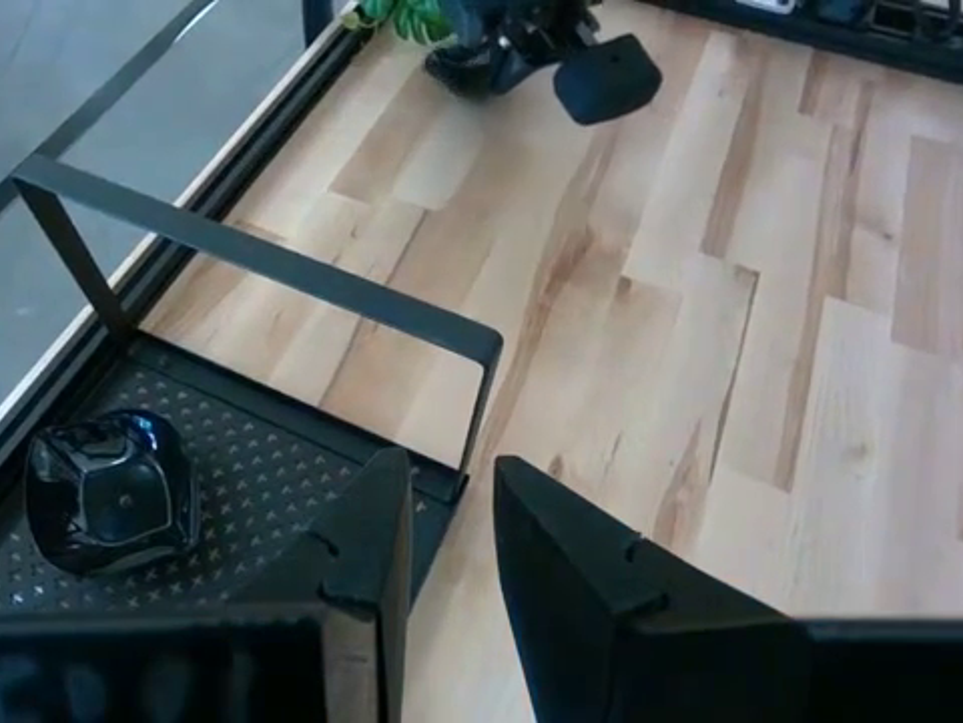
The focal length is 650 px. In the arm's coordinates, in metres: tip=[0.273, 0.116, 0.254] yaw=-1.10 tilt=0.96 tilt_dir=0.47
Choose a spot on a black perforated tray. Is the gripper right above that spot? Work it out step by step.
Black perforated tray: pixel (279, 454)
Going straight down, the gripper lands at: (421, 702)
Gap right in the picture ≈ -0.079 m
Gap up in the picture ≈ 0.127 m
Picture right, in the arm's axes = (cos(yaw), sin(yaw)) = (cos(-1.10), sin(-1.10)) = (0.454, -0.891)
Picture up, in the arm's axes = (-sin(yaw), cos(yaw)) = (0.891, 0.454)
Move = gap right · picture right + gap up · picture up = -0.079 · (0.454, -0.891) + 0.127 · (0.891, 0.454) = (0.077, 0.128) m
New position = tip + move = (0.273, 0.116) + (0.077, 0.128) = (0.350, 0.244) m
Distance to move = √(0.077² + 0.128²) = 0.149 m
Lined up (within 0.02 m)? 0.149 ≥ 0.02, so no
